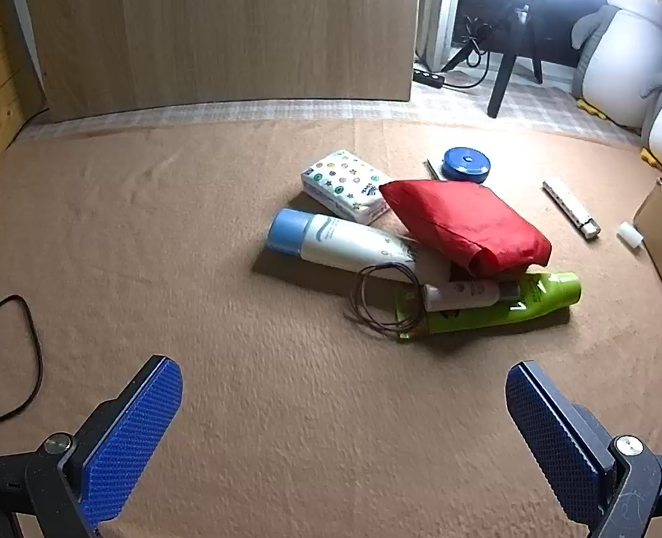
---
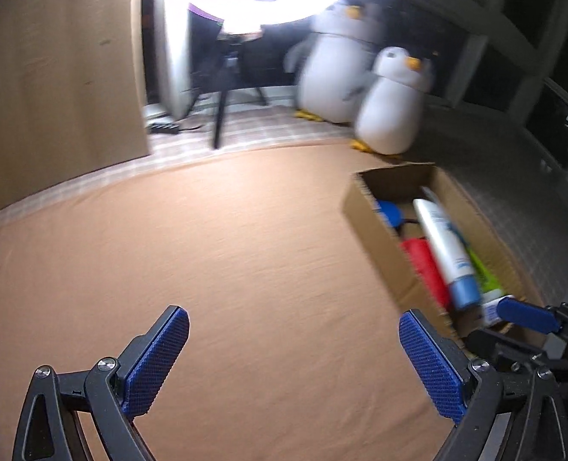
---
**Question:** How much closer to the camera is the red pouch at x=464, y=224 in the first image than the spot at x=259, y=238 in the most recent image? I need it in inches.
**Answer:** 1.9 inches

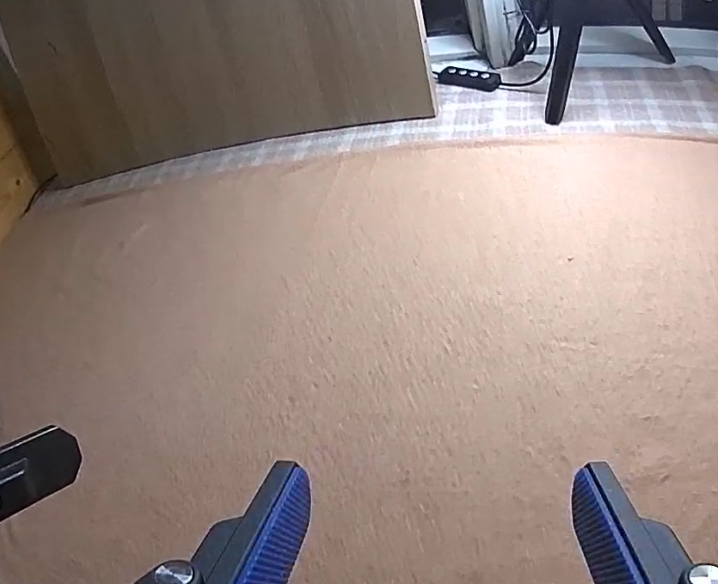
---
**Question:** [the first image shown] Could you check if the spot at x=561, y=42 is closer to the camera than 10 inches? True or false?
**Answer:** False

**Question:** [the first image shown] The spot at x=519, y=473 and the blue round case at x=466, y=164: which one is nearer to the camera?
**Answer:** The spot at x=519, y=473

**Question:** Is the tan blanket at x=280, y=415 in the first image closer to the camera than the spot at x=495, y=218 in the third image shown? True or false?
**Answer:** True

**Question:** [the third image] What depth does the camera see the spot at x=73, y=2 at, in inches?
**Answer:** 20.2 inches

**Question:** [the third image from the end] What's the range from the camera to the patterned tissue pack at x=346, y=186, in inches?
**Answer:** 13.4 inches

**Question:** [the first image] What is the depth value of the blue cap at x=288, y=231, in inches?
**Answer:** 12.2 inches

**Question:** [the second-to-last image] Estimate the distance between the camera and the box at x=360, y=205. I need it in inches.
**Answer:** 12.1 inches

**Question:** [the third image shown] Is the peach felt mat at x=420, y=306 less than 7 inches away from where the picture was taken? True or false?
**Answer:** False

